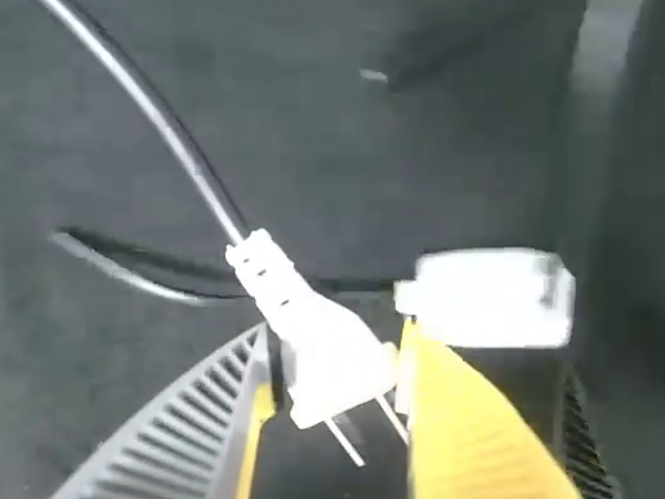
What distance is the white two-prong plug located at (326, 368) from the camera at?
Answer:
~5 inches.
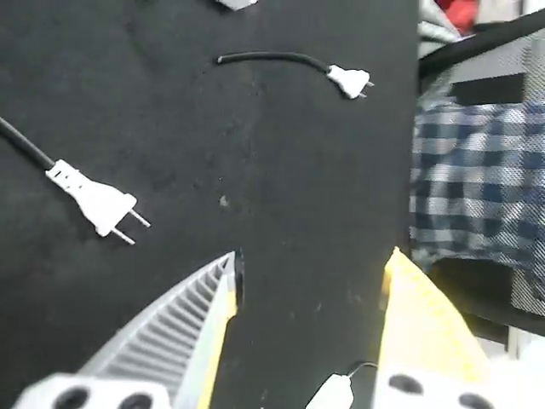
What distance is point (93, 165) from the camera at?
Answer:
~7 inches.
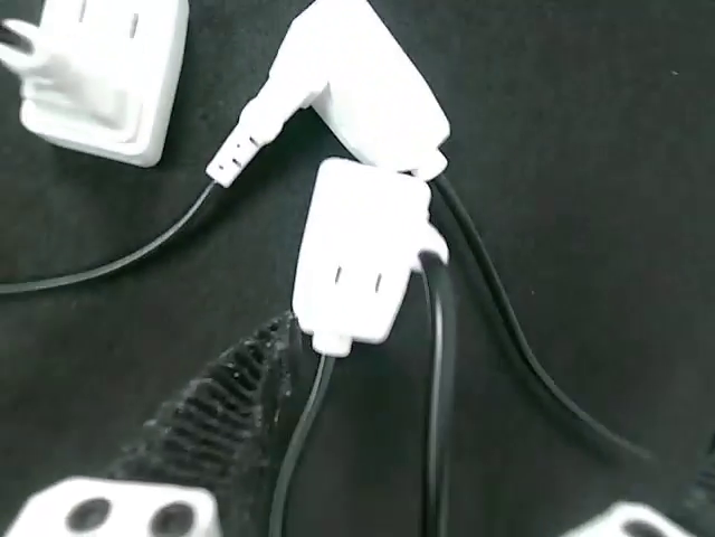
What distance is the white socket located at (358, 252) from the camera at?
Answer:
~5 inches.
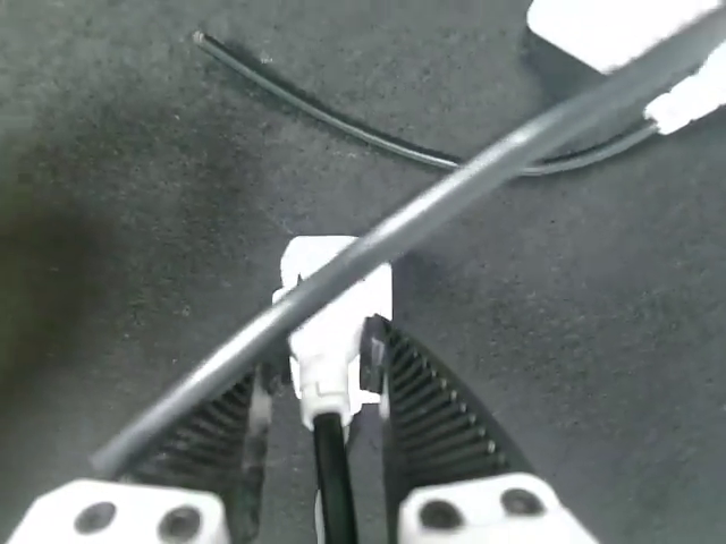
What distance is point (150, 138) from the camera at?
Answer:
~6 inches.
